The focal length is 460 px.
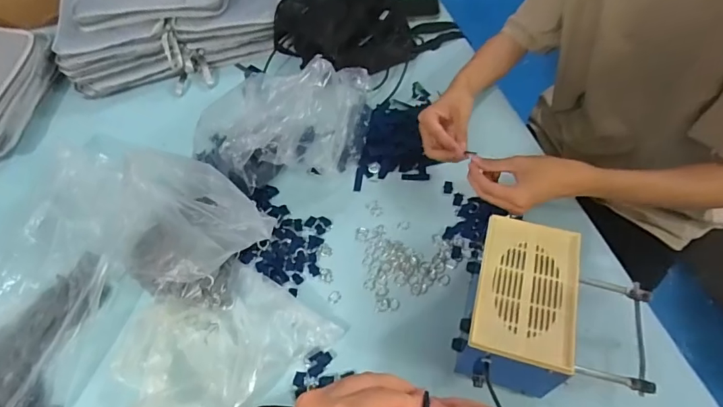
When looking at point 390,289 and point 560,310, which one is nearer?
point 560,310

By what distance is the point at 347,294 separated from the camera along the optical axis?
0.68 meters

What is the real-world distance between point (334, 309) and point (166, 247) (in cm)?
25.1

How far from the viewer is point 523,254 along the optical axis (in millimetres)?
575

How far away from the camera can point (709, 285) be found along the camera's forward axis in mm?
1326

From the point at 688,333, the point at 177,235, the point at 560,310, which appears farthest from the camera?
the point at 688,333

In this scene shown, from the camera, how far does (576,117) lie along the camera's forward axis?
3.135 feet

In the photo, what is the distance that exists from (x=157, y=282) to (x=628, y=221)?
33.02 inches

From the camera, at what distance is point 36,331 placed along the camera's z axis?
608mm

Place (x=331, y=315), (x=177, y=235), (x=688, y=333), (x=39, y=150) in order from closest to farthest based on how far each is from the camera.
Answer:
(x=177, y=235) → (x=331, y=315) → (x=39, y=150) → (x=688, y=333)

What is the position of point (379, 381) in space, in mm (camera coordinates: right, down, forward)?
(12, 121, 310)

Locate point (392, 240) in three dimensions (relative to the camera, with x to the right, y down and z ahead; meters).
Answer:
(0.046, 0.058, 0.717)

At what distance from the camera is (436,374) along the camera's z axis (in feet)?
2.02

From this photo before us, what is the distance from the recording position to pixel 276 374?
23.15 inches

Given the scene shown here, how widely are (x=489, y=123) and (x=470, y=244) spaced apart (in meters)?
0.26

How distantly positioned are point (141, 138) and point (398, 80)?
50.3cm

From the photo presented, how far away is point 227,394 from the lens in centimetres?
56.8

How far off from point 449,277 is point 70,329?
540mm

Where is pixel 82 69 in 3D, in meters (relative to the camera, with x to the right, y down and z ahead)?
(-0.538, -0.257, 0.850)

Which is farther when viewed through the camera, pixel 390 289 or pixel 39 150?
pixel 39 150

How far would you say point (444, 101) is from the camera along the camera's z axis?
722mm

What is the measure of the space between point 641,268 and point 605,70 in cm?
39.4

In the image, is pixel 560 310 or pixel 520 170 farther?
pixel 520 170
